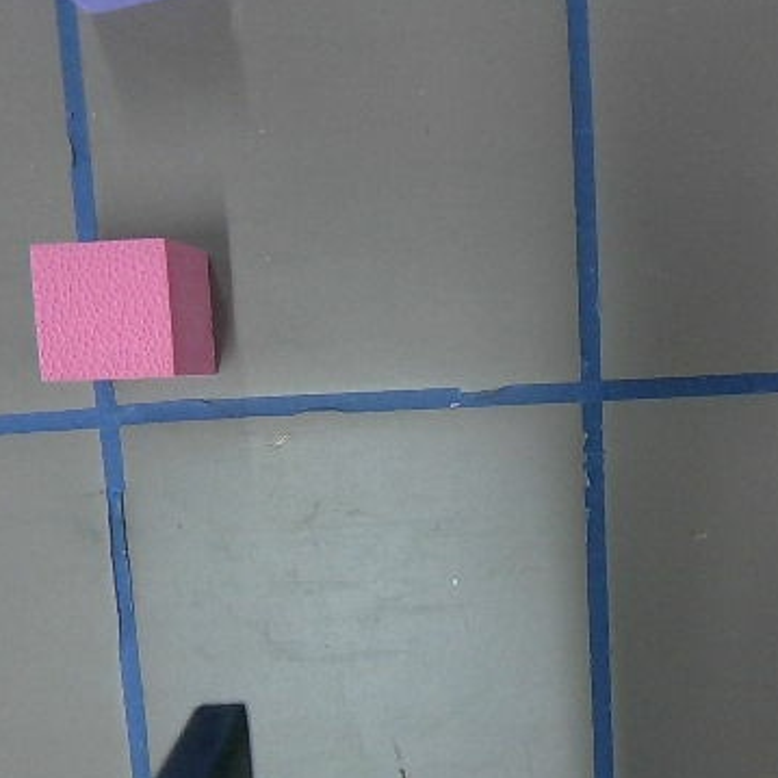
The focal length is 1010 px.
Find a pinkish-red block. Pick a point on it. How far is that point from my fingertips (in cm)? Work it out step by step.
Where the fingertips would meet: at (554, 719), depth ~ 15.9 cm
Pinkish-red block: at (124, 308), depth ~ 44.0 cm
Ahead = object depth - fingertip depth = 44.0 - 15.9 = 28.1 cm
Right of the fingertips ~ -16.7 cm
Down from the fingertips ~ -11.0 cm
Total distance = sqrt(ahead**2 + right**2 + down**2) = sqrt(28.1**2 + (-16.7)**2 + (-11.0)**2) = 34.5 cm
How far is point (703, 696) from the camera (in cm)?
50.7
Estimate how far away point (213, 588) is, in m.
0.514
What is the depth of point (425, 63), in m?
0.472
